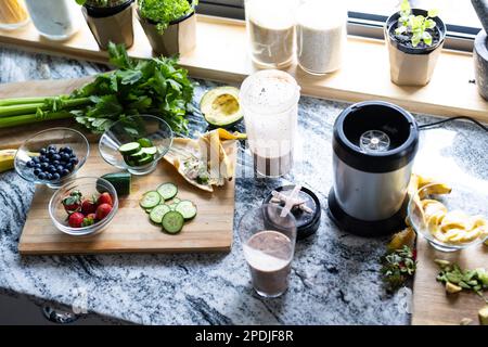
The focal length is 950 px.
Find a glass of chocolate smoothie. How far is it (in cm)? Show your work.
Location: (268, 247)
Edges: (267, 204), (271, 296)
Size in pixels = sqrt((271 - 267)^2 + (296 - 204)^2) = 92 px
Real size: about 13.0 cm
Depth = focal length * real size / size in pixels = 950 * 13.0 / 92 = 134.2 cm
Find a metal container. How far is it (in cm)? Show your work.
Location: (372, 167)
Edges: (363, 234), (380, 102)
Size in pixels = sqrt((380 - 363)^2 + (234 - 102)^2) = 133 px
Real size: about 18.9 cm
Depth = focal length * real size / size in pixels = 950 * 18.9 / 133 = 135.0 cm
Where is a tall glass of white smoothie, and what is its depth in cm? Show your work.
Location: (271, 119)
Edges: (269, 69), (273, 176)
Size in pixels = sqrt((273 - 269)^2 + (176 - 69)^2) = 107 px
Real size: about 16.0 cm
Depth = focal length * real size / size in pixels = 950 * 16.0 / 107 = 142.1 cm
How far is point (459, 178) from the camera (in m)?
1.443
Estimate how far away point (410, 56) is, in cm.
148.8
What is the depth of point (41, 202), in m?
1.462
